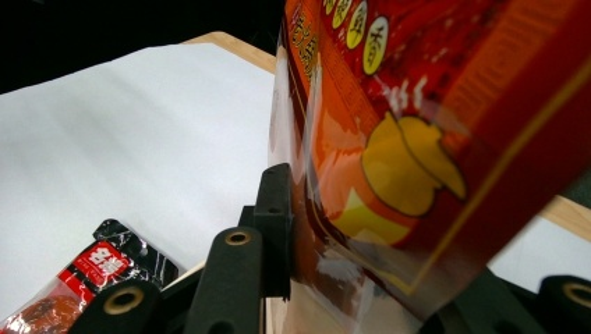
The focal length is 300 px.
### Can you tell how far the point at <21, 176> is from the camera? A rough figure will do.
around 366 mm

### How far from the point at <21, 176> is the point at <271, 208>? A rough figure will do.
around 429 mm

### Does the camera see the point at <271, 208> at a greater distance than the point at <114, 221>? Return a boolean.
false

### From the camera, how far is the point at <138, 192>? A rough figure will do.
around 353 mm

### What's the as-the-crow-flies distance from the point at <195, 88> to the point at <114, 221>? A rough figure will do.
around 281 mm

### Give me the range from the camera to the point at <195, 88>. A rough figure will do.
around 512 mm

